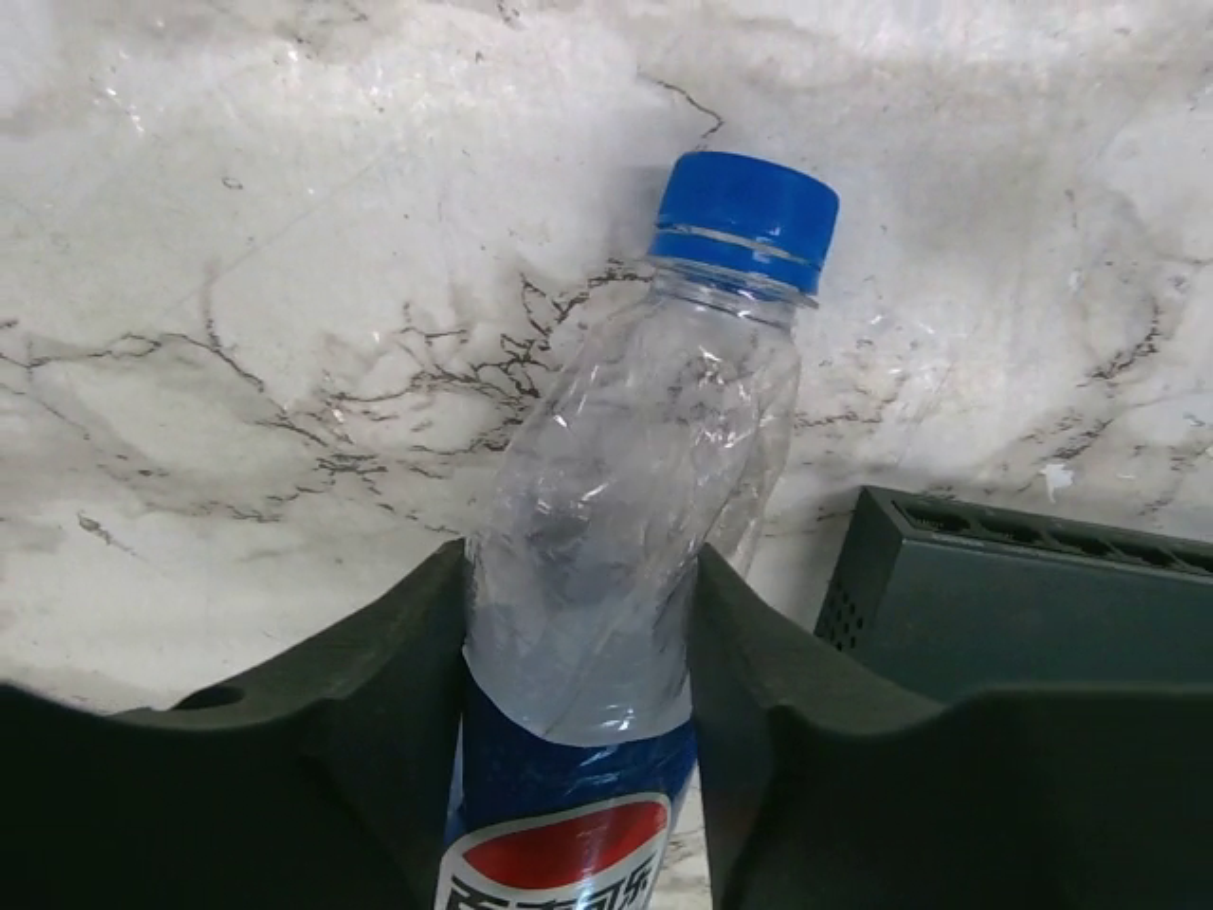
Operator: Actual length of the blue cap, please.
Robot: 0.029 m.
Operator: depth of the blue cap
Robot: 0.119 m.
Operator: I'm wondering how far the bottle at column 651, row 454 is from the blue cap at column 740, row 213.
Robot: 0.042 m.
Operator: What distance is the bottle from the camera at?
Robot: 0.128 m.
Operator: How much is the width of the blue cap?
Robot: 0.018 m.
